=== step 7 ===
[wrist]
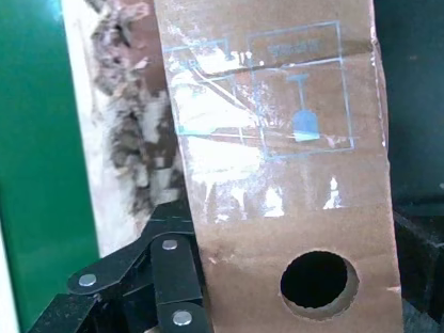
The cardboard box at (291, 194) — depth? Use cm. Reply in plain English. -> The depth of the cardboard box at (291, 194) is 12.4 centimeters.
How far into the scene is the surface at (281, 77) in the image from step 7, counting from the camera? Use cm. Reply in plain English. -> From the lens, the surface at (281, 77) in the image from step 7 is about 11.8 centimeters away.
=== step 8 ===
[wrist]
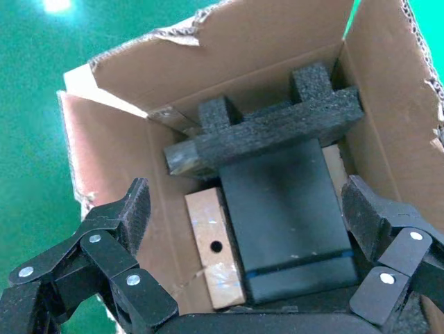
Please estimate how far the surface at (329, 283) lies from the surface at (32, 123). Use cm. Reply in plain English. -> The vector from the surface at (329, 283) to the surface at (32, 123) has a length of 52.3 centimeters.
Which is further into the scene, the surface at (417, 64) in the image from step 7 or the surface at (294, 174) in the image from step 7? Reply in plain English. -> Out of the surface at (417, 64) in the image from step 7 and the surface at (294, 174) in the image from step 7, the one further from the camera is the surface at (417, 64) in the image from step 7.
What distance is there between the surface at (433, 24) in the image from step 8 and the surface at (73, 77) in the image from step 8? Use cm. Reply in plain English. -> Straight-line distance, the surface at (433, 24) in the image from step 8 to the surface at (73, 77) in the image from step 8: 51.1 centimeters.
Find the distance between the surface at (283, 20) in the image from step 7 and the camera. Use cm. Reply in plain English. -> The distance between the lens and the surface at (283, 20) in the image from step 7 is 11.6 centimeters.
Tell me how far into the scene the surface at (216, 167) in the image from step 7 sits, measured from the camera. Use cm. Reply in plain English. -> Measured from the camera, the surface at (216, 167) in the image from step 7 is 12.5 centimeters away.
